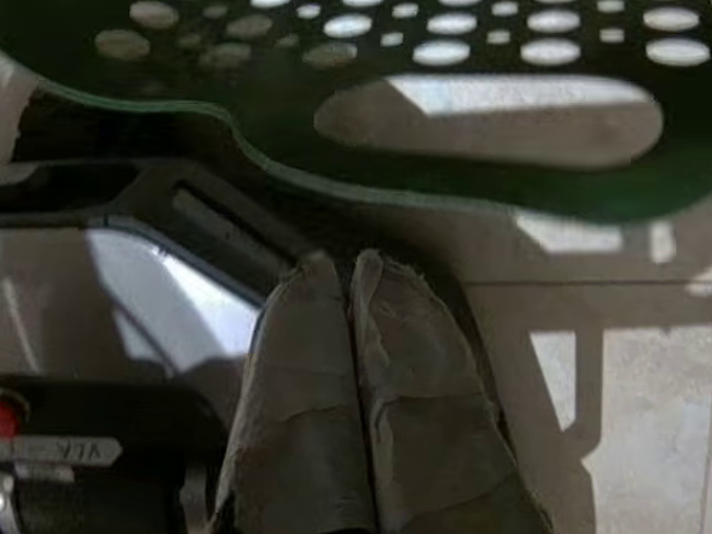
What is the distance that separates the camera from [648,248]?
2.187 feet

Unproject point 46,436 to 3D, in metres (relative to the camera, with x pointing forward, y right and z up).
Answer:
(0.584, -0.201, -0.110)

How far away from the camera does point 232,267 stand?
51.7 cm

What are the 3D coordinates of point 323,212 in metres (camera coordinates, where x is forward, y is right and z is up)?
(0.672, -0.024, 0.038)

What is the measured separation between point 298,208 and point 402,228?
8.2 cm

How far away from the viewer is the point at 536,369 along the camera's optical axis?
740 mm

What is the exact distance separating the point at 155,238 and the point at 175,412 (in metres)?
0.119

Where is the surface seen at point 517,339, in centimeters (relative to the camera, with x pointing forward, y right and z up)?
(72.9, 12.2, -5.6)

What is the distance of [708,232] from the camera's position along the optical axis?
2.139 ft

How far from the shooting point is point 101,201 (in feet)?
1.682

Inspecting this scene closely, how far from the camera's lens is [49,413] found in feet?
1.882

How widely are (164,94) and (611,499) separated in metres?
0.607

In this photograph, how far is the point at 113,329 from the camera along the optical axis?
1.737ft

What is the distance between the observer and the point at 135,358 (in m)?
0.538

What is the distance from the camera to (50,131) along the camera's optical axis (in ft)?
2.213
